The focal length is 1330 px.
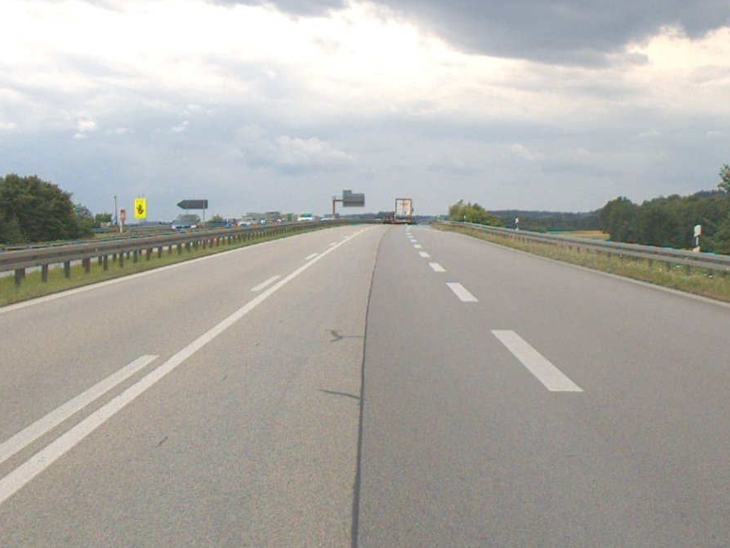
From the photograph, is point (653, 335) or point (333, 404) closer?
point (333, 404)

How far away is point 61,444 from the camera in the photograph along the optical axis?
27.8 feet

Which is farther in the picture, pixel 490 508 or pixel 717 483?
pixel 717 483

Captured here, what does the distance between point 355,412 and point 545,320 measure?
359 inches

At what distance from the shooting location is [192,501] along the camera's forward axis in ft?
22.7

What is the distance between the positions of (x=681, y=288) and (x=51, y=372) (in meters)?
17.1

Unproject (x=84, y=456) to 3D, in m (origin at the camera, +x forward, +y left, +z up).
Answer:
(8.13, 1.69, -1.05)

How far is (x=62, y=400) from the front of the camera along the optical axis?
10378mm

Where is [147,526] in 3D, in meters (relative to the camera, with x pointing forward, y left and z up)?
(6.38, 1.03, -1.14)

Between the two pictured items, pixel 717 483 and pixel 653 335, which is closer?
pixel 717 483

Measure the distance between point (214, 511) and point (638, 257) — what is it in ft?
103

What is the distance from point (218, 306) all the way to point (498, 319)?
471 cm

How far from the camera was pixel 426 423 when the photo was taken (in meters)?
9.60

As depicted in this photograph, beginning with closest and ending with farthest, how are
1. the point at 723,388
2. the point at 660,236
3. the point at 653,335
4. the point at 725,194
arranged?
1. the point at 723,388
2. the point at 653,335
3. the point at 660,236
4. the point at 725,194

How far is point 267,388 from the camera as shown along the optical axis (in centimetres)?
1132

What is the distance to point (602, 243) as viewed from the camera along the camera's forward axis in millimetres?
40462

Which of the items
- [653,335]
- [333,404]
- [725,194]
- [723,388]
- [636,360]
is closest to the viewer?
[333,404]

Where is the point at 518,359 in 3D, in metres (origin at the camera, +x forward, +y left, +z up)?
(13.67, -1.57, -0.83)

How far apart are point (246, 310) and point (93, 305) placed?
2468mm

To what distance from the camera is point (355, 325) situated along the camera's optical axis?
57.8 ft

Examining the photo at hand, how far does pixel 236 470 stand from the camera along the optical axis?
782 cm

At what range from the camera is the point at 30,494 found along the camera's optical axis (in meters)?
7.21

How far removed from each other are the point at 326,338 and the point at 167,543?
961 cm
